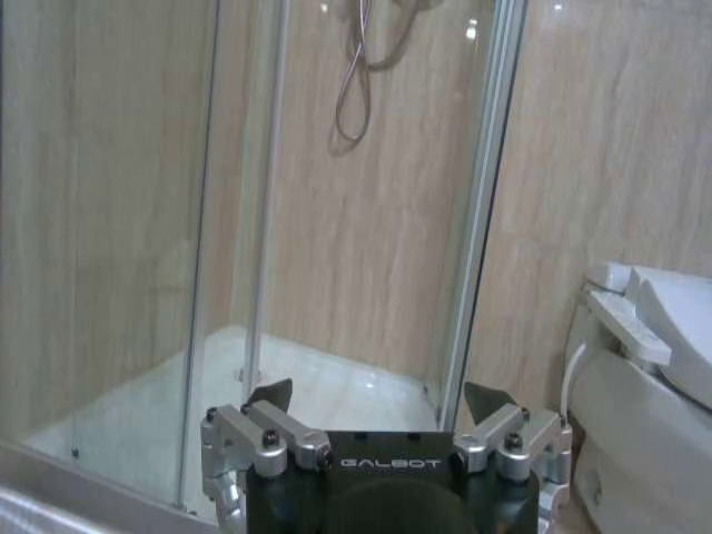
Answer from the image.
> Depth reading at the spot at (508, 129)?
A. 1.22 metres B. 2.60 metres C. 5.54 metres D. 11.78 metres
A
> How far back from the lens is the spot at (310, 346)?
A. 0.68 metres B. 1.38 metres
B
> Depth of the spot at (456, 144) from the viewer?
A. 2.64 metres B. 1.27 metres C. 5.50 metres D. 11.46 metres
B
> the camera and the spot at (337, 419) more than 0.6 metres apart?
A. Yes B. No
A
> In this picture, how far from the camera is the spot at (656, 156)?
A. 4.81 metres B. 0.59 metres C. 1.19 metres D. 2.39 metres
C
> How far away from the viewer does the spot at (445, 55) sit?
A. 0.12 metres B. 0.58 metres C. 1.25 metres D. 0.26 metres
C
